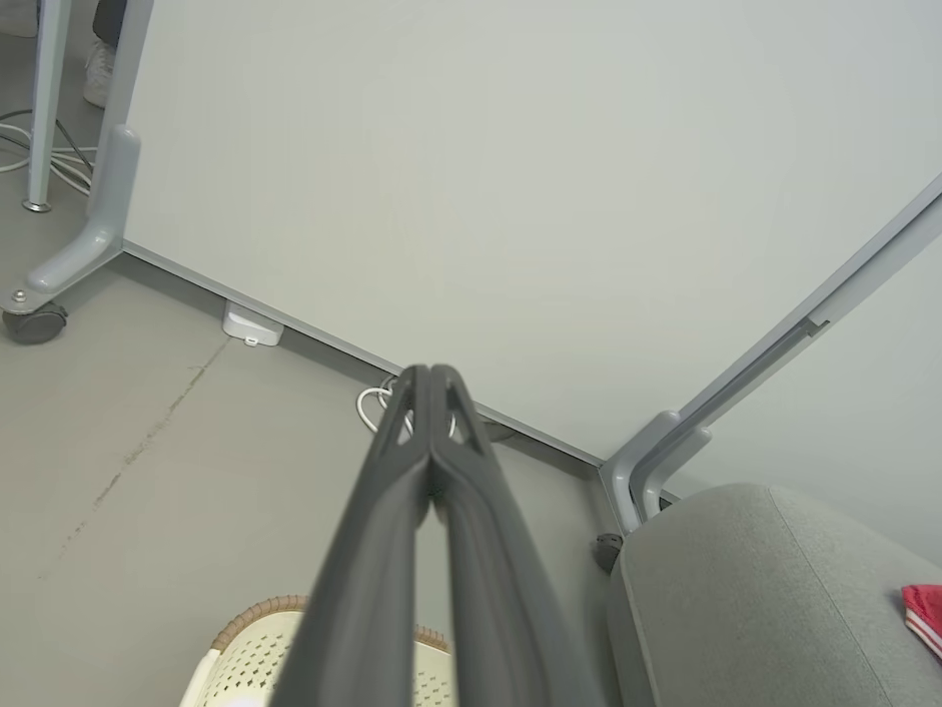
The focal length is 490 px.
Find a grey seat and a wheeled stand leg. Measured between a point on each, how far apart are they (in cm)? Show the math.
Grey seat: pixel (757, 629), depth ≈ 48.3 cm
Wheeled stand leg: pixel (31, 313), depth ≈ 58.0 cm
Gap across the image ≈ 88.6 cm
Depth gap = 58.0 - 48.3 = 9.7 cm
Straight-line distance = √(gap across the image² + depth gap²) = √(88.6² + 9.7²) = 89.1 cm
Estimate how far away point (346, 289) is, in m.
0.753
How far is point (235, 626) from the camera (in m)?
0.354
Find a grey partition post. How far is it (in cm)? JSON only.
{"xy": [672, 437], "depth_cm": 89.8}
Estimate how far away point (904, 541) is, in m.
1.050
